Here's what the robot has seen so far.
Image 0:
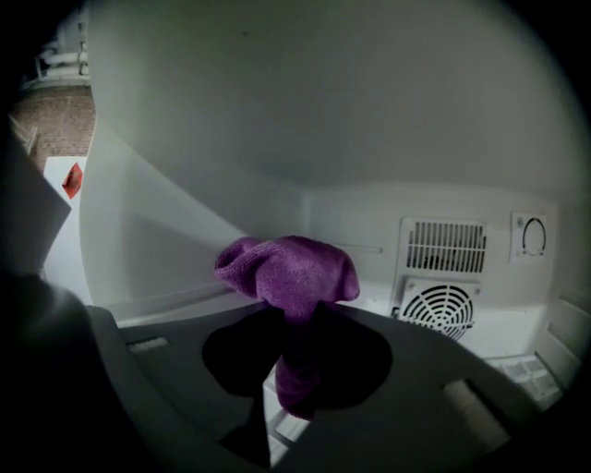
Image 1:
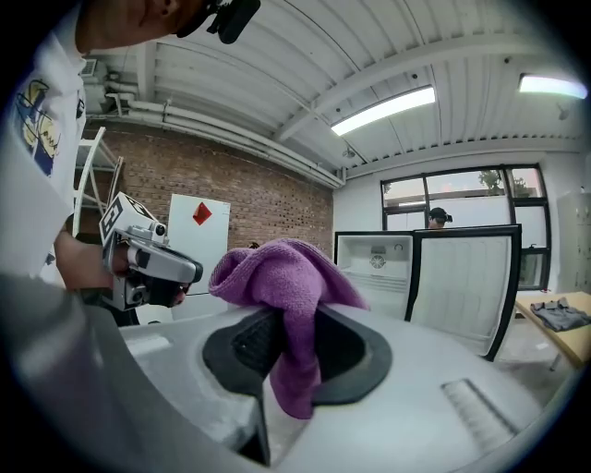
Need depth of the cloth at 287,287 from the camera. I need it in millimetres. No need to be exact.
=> about 81 mm
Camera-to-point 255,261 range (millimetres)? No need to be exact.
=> about 93 mm
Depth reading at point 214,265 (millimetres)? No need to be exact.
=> about 1071 mm
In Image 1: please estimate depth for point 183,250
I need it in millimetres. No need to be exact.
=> about 897 mm
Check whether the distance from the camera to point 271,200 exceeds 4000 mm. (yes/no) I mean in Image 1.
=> no
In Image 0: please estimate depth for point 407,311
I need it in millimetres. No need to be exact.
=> about 106 mm
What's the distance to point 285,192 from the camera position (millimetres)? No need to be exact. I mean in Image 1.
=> about 2294 mm
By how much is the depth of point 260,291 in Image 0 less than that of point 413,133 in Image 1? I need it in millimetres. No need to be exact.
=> 1357 mm
